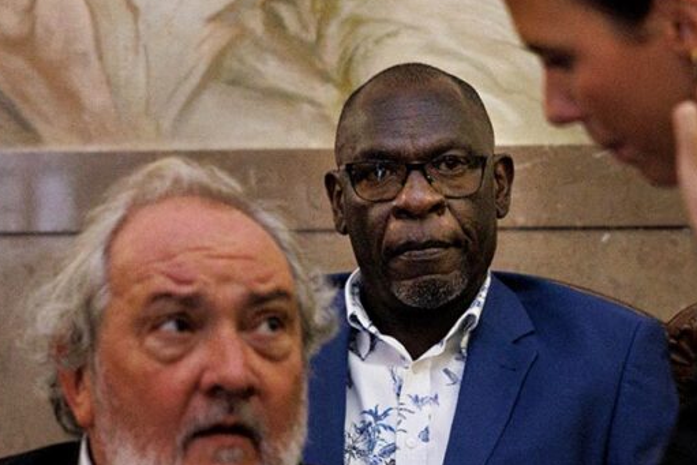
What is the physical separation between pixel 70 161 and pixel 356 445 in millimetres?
2350

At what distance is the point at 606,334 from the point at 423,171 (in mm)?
557

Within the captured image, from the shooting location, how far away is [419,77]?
4.61m

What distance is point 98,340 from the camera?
327cm

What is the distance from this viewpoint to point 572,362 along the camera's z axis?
4362mm

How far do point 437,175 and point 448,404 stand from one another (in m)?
0.52

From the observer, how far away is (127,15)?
6.45m

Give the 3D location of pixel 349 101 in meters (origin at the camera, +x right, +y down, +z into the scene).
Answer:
(0.00, -0.31, 4.64)

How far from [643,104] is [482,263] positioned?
240 cm

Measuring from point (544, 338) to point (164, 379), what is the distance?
4.91 ft

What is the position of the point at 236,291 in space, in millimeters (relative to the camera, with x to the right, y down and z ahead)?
(-179, 94, 3184)

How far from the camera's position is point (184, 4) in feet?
21.0

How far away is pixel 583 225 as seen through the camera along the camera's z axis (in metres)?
6.15

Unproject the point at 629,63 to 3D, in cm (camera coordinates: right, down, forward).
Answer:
(30, -18, 211)

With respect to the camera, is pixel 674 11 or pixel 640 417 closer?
pixel 674 11

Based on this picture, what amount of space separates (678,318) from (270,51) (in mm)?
1994

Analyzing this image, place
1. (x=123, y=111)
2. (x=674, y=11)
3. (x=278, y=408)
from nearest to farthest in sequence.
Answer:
(x=674, y=11) → (x=278, y=408) → (x=123, y=111)

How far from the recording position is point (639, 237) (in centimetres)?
612

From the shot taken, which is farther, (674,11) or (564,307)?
(564,307)

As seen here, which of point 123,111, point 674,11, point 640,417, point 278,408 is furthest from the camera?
point 123,111

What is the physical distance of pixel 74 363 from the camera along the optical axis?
3.33 meters

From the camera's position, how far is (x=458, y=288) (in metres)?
4.43

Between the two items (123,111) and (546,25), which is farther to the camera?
(123,111)
